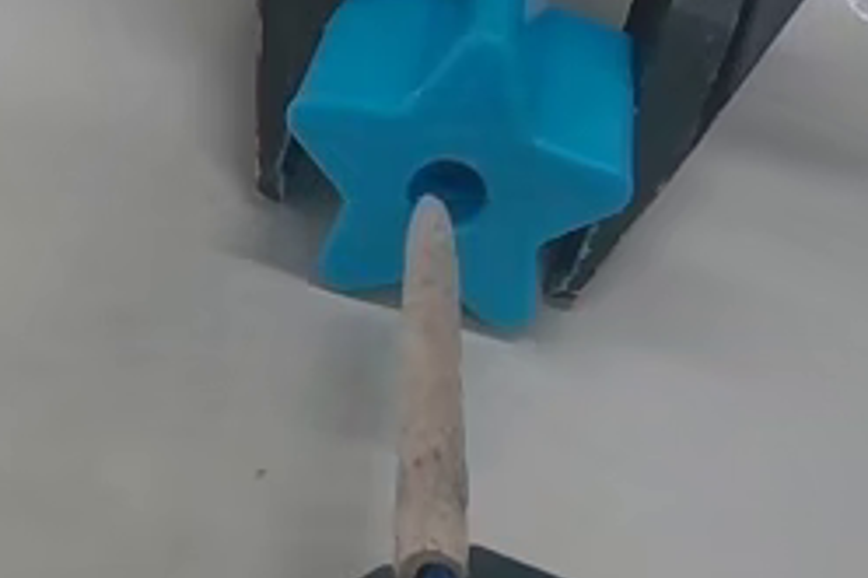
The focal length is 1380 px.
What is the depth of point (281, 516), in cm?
12.6
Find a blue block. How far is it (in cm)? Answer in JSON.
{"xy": [477, 96], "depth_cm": 12.5}
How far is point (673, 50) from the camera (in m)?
0.14
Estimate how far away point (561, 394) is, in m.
0.14
